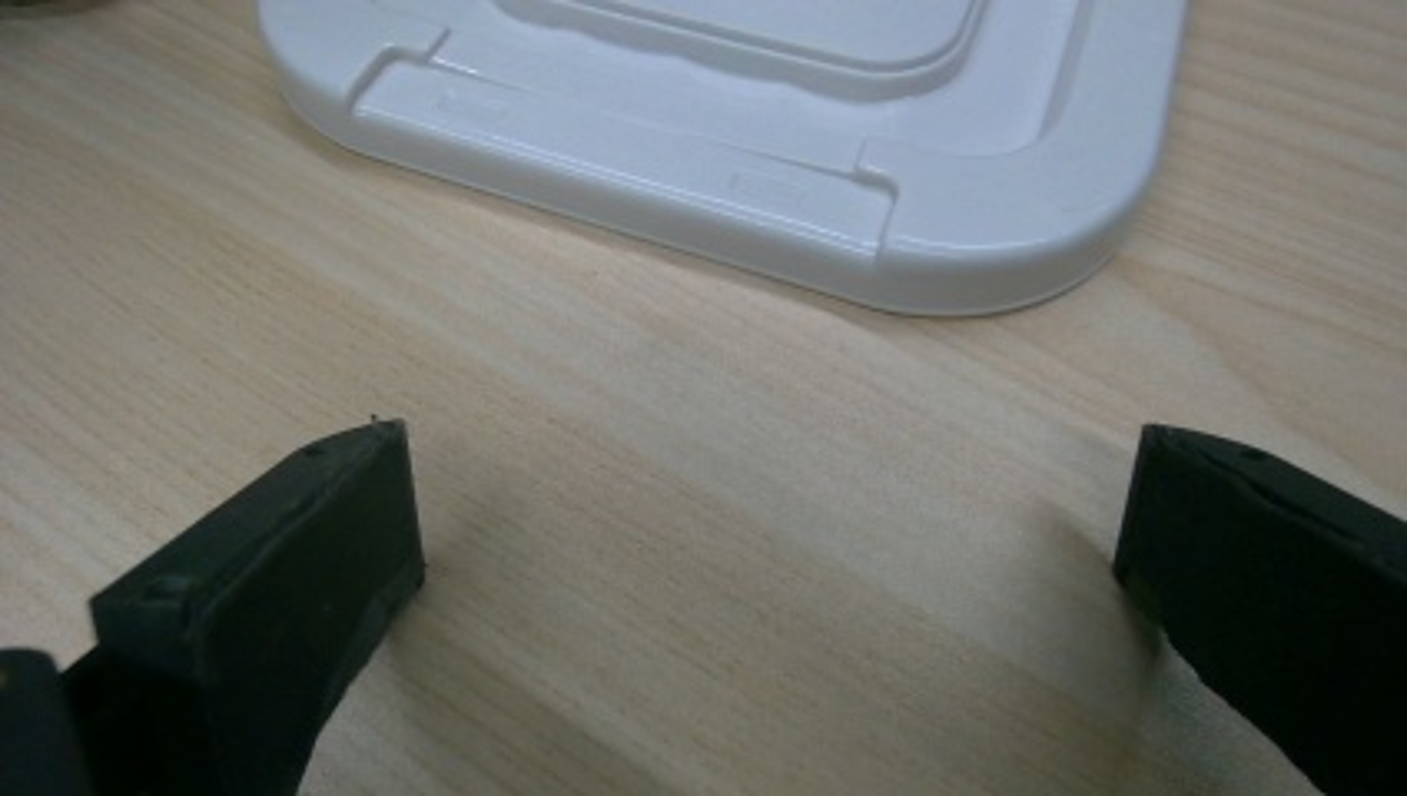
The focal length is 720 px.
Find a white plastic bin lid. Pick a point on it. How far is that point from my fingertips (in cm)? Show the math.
Where the fingertips would meet: at (759, 439), depth ≈ 11.2 cm
White plastic bin lid: at (890, 150), depth ≈ 11.4 cm
Ahead = object depth − fingertip depth = 11.4 − 11.2 = 0.2 cm
Right of the fingertips ≈ 2.1 cm
Down from the fingertips ≈ -4.6 cm
Total distance = √(ahead² + right² + down²) = √(0.2² + 2.1² + (-4.6)²) = 5.1 cm
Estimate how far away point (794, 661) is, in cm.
9.1
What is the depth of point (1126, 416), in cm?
10.7
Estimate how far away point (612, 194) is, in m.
0.12
